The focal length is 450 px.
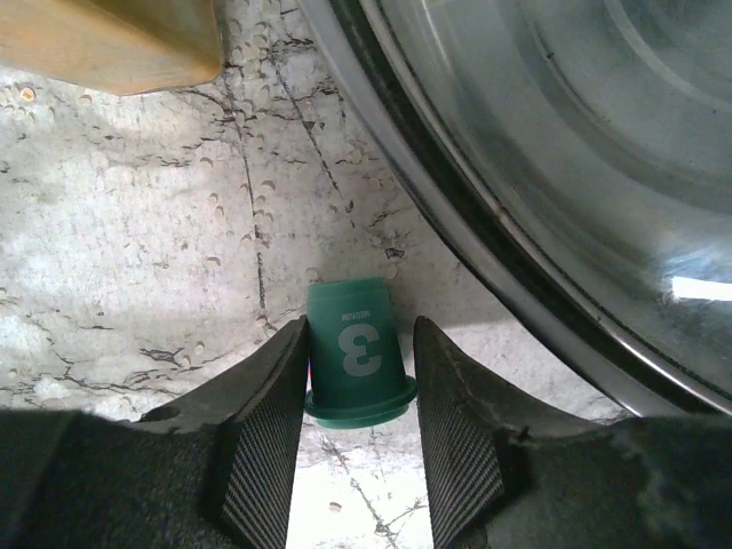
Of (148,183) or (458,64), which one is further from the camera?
(148,183)

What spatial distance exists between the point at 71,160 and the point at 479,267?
15.5 cm

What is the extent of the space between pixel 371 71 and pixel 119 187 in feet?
0.42

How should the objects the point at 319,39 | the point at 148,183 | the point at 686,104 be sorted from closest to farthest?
the point at 319,39 → the point at 686,104 → the point at 148,183

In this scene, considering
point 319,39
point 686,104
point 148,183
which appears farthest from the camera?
point 148,183

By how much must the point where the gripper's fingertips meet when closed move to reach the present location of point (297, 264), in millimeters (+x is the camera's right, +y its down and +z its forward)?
(-19, -22, 7)

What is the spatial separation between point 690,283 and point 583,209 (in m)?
0.04

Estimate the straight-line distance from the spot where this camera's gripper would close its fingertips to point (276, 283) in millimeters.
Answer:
33

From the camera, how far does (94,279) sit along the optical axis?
16.6 cm

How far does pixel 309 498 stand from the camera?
176 mm

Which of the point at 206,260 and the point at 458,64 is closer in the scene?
the point at 458,64

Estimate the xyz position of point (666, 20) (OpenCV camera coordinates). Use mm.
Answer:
(85, -73, 126)

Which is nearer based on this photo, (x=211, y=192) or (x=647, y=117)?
(x=647, y=117)

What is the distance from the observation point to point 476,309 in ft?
0.50

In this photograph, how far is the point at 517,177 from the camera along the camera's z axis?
5.48 inches

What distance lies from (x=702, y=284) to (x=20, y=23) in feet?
0.61

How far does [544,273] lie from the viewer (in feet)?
0.23

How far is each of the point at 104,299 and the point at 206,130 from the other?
0.07 metres

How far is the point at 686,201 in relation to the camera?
135 millimetres

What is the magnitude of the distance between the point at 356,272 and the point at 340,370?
3.8cm

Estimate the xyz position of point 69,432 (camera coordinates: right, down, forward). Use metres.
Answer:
(-0.022, 0.011, 0.033)

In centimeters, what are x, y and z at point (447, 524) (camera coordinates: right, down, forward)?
(1.5, 4.7, 8.4)

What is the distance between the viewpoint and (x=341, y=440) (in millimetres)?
169

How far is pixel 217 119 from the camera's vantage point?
148 millimetres

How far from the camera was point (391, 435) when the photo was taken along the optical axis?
0.17 metres

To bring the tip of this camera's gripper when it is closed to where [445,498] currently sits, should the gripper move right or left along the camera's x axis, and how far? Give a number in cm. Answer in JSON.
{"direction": "right", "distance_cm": 2.0}

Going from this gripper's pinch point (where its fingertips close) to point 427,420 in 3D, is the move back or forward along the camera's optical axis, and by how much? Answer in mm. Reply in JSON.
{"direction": "back", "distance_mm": 42}
